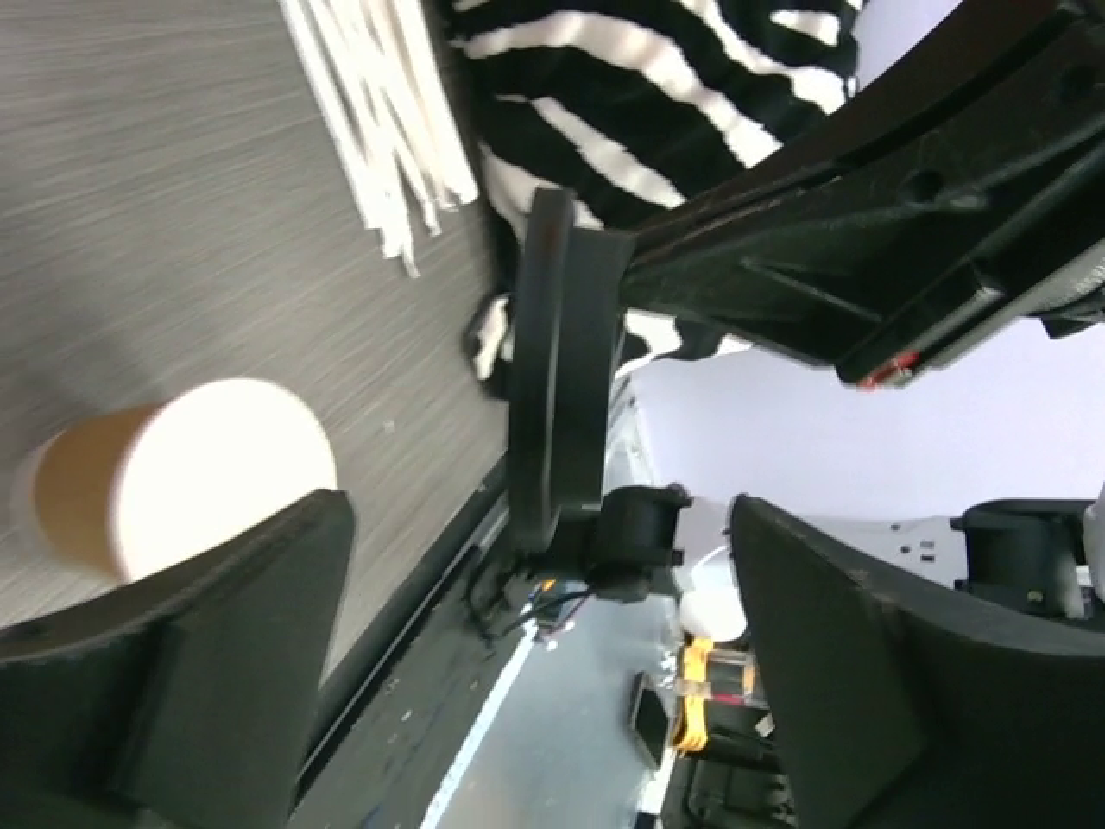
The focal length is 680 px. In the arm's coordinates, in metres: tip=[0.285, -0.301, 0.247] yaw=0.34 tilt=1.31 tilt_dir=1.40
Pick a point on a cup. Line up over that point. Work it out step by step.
Cup: at (140, 487)
Spot straight below the gripper: (539, 501)
Error right in the image: about -0.004 m
Error up in the image: about 0.004 m
Image right, in the arm's axes = (cos(yaw), sin(yaw)) = (cos(0.34), sin(0.34)) = (0.943, 0.333)
Image up, in the arm's axes = (-sin(yaw), cos(yaw)) = (-0.333, 0.943)
Move = error right * image right + error up * image up = -0.004 * (0.943, 0.333) + 0.004 * (-0.333, 0.943) = (-0.005, 0.002) m
Goal = tip + move = (0.285, -0.301) + (-0.005, 0.002) = (0.280, -0.299) m
Length of the move = sqrt((-0.005)^2 + 0.002^2) = 0.005 m
Lined up already (within 0.02 m)? 0.005 < 0.02, so yes
